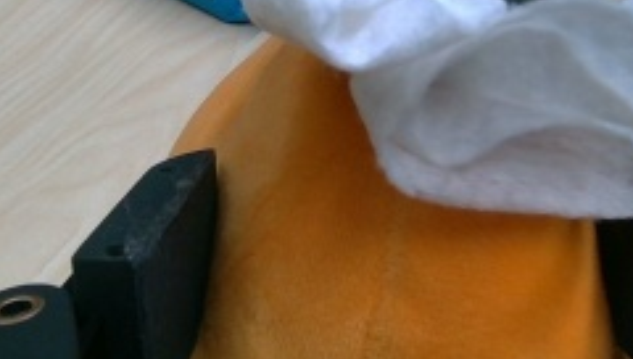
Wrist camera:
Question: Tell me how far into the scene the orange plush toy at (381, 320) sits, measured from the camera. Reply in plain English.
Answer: The distance between the lens and the orange plush toy at (381, 320) is 70 millimetres.

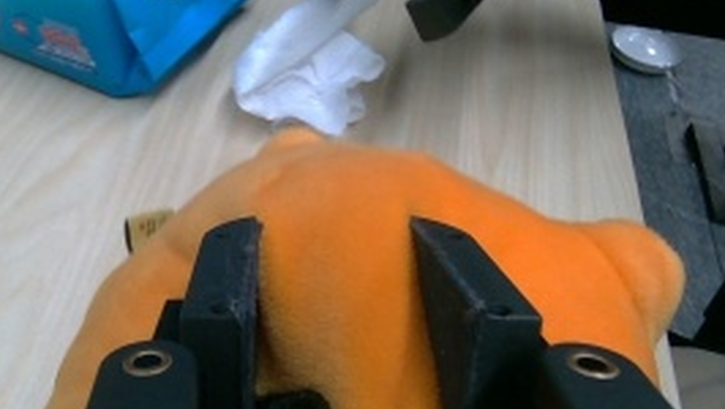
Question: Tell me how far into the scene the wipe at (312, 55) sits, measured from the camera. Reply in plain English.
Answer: The distance between the lens and the wipe at (312, 55) is 272 millimetres.

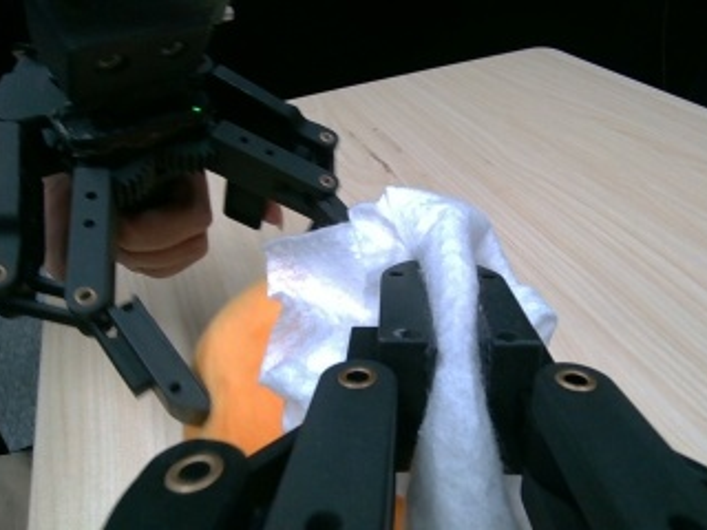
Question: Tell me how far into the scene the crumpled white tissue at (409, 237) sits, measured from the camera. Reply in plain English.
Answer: The distance between the lens and the crumpled white tissue at (409, 237) is 121 millimetres.

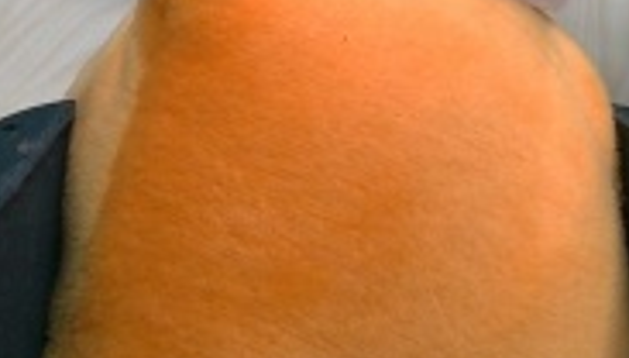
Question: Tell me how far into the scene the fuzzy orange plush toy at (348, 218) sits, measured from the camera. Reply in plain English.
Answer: The distance between the lens and the fuzzy orange plush toy at (348, 218) is 76 millimetres.

